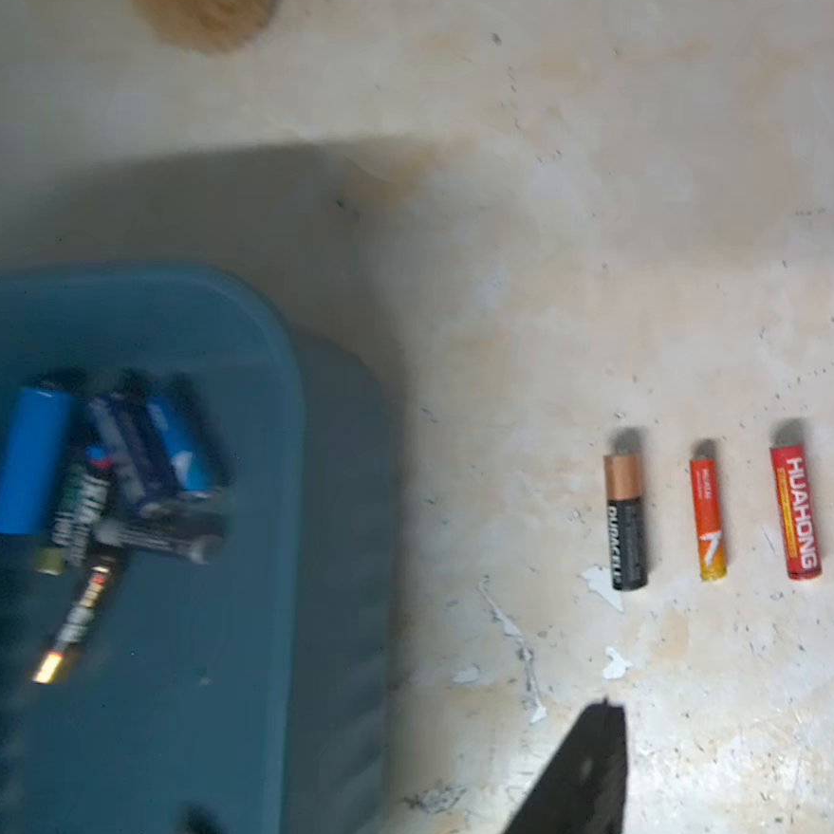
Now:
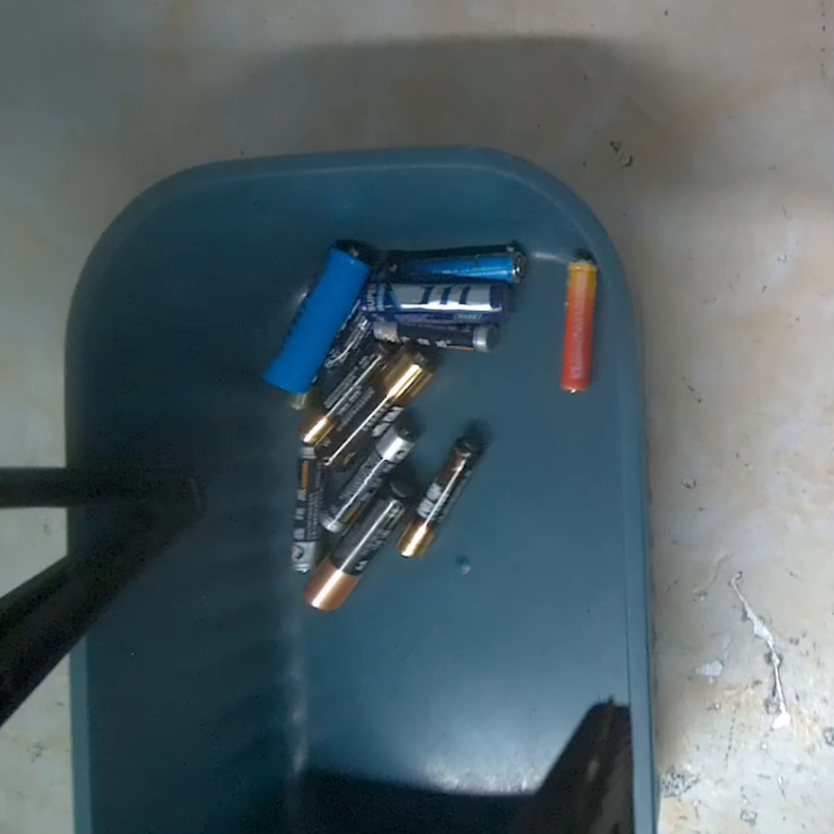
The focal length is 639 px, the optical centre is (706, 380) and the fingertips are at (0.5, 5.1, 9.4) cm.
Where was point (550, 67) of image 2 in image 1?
[278, 141]
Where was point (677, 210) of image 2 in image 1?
[399, 252]
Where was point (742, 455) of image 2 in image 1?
[478, 466]
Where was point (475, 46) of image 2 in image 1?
[208, 129]
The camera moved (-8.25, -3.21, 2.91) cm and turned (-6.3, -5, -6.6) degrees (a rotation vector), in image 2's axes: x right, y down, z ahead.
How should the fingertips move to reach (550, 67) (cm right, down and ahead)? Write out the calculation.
Match in image 1: (278, 141)
Lens distortion: small
With the camera's turn undone = (278, 141) rotated by (6.3, 5, 6.6) degrees = (369, 27)
Shift in x = 369 - 550 = -181 px
Pixels from centre = 369 - 706 = -337 px
Depth = (focal length * move right - pixels from centre * move ahead) / shift = (639 * (-8.25) - (-337) * 2.91) / (-181) = (-5271.75 - (-980.67)) / (-181) = -4291.08 / (-181) = 23.7 cm
Right of the camera ≈ -5.8 cm
Down from the camera ≈ -10.8 cm
From the fingertips = (right, down, depth) - fingertips = (-5.8, -10.8, 23.7) - (0.5, 5.1, 9.4) = (-6.3, -15.9, 14.3) cm
Would the fingertips close on that exact spot? no
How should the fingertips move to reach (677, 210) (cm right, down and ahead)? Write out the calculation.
Match in image 1: (399, 252)
Lens distortion: small
With the camera's turn undone = (399, 252) rotated by (6.3, 5, 6.6) degrees = (477, 152)
Shift in x = 477 - 677 = -200 px
Pixels from centre = 477 - 706 = -229 px
Depth = (focal length * move right - pixels from centre * move ahead) / shift = (639 * (-8.25) - (-229) * 2.91) / (-200) = (-5271.75 - (-666.39)) / (-200) = -4605.36 / (-200) = 23.0 cm
Right of the camera ≈ -1.0 cm
Down from the camera ≈ -5.7 cm
From the fingertips = (right, down, depth) - fingertips = (-1.0, -5.7, 23.0) - (0.5, 5.1, 9.4) = (-1.5, -10.8, 13.6) cm
Would the fingertips close on that exact spot? no
